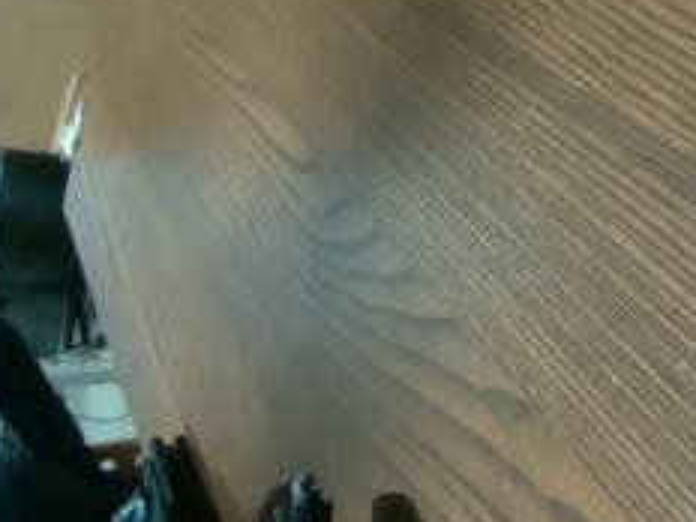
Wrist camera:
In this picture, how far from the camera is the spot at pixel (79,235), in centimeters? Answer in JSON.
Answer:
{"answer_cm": 81.7}
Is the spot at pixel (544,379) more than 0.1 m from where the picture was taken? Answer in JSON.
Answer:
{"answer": true}
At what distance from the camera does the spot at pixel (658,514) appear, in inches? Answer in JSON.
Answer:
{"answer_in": 9.9}
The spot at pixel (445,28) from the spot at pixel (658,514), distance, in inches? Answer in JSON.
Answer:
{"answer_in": 7.1}
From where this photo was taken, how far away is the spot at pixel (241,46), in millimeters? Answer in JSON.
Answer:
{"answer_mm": 524}
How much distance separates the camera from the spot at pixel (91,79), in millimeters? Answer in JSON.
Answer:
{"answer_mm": 823}
